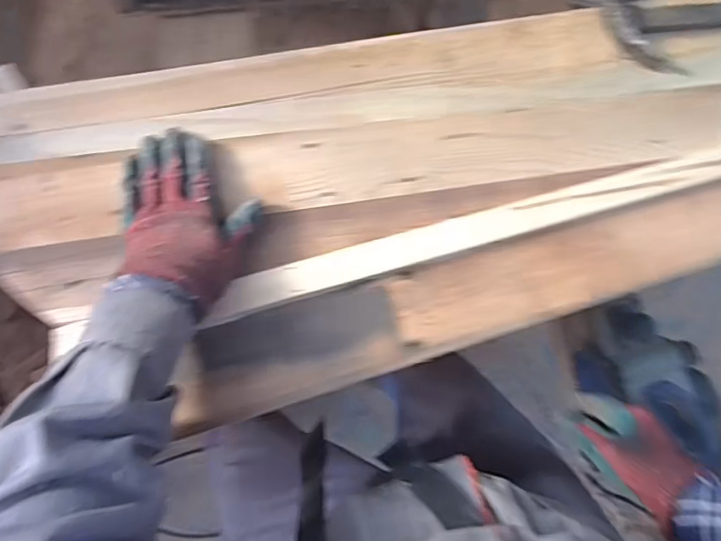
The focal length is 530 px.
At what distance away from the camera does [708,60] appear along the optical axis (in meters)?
0.627

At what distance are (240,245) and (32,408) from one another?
0.671ft

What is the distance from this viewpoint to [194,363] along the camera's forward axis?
50.5cm

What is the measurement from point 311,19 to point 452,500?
119.2 centimetres

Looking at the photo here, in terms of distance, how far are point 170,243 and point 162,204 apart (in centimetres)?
5.3

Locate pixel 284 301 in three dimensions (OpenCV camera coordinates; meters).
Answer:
(-0.071, 0.025, 0.505)

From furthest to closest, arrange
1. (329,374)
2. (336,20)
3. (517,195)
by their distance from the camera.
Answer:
(336,20) > (517,195) > (329,374)

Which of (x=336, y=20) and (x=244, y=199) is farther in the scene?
(x=336, y=20)

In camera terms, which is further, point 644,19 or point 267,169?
point 644,19

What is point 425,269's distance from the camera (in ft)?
1.778

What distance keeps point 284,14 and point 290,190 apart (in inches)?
37.86

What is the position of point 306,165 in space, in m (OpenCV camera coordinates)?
(-0.057, -0.112, 0.547)

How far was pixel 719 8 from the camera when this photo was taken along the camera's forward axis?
2.081ft

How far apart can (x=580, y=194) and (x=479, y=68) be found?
18.0 cm

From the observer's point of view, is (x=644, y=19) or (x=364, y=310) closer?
(x=364, y=310)

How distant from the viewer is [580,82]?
1.986 ft

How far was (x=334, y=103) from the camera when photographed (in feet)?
1.824

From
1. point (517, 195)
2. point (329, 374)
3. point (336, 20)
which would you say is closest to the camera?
point (329, 374)

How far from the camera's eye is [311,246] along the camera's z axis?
521 millimetres

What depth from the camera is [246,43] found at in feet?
2.865

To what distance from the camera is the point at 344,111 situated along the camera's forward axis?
0.557m

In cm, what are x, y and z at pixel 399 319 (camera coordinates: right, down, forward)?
(3.7, 4.4, 52.7)

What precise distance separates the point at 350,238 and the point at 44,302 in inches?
11.50
